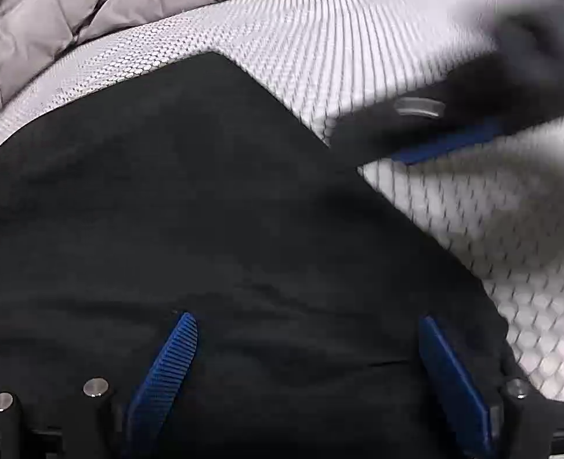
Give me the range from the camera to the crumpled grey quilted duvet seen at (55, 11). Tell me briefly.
Roughly 415 millimeters from the viewpoint.
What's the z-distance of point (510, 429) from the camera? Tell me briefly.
Around 60 millimeters.
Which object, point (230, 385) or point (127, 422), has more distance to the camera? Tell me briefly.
Probably point (230, 385).
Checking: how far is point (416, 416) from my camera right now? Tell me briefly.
The depth is 107 millimeters.
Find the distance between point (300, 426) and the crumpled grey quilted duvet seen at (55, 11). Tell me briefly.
637 millimeters or so.
